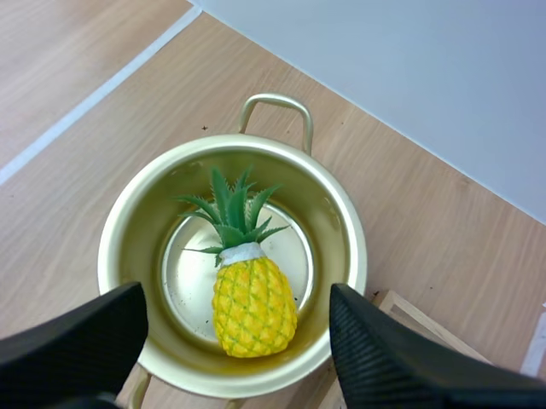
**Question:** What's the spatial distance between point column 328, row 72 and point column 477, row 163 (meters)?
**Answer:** 0.121 meters

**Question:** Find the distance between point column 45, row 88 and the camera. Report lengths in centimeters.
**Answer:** 21.7 centimeters

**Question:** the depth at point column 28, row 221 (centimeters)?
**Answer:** 19.8 centimeters

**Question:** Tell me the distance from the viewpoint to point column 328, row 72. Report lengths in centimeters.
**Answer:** 23.4 centimeters

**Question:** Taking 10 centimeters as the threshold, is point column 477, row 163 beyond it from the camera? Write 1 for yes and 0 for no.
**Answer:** 1

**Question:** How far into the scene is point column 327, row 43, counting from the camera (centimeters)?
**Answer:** 23.9 centimeters

